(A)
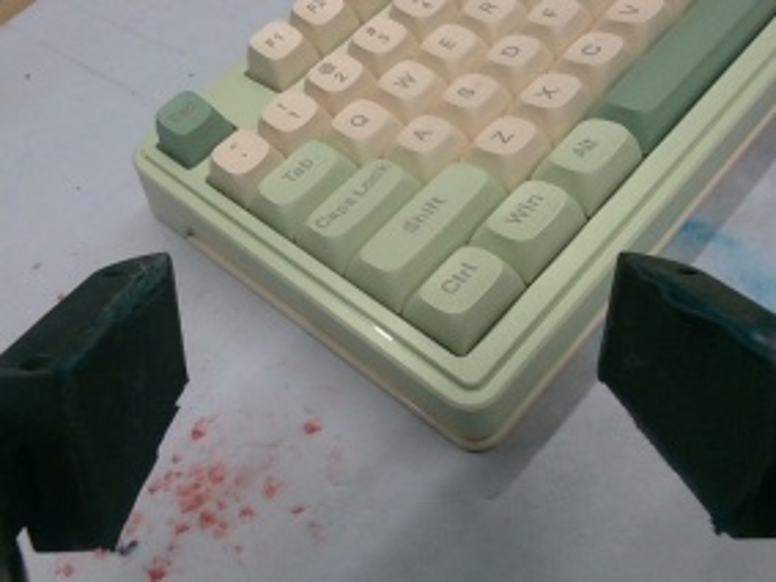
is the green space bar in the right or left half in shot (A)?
Right.

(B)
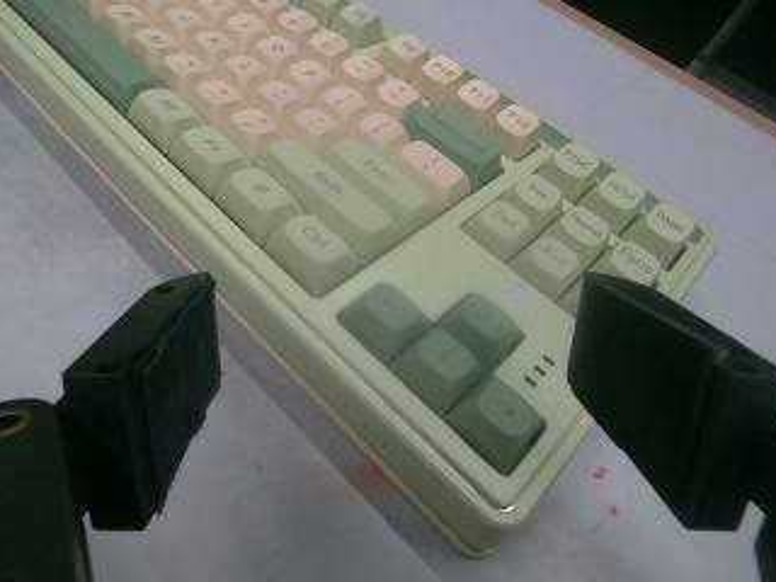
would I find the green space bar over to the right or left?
Left.

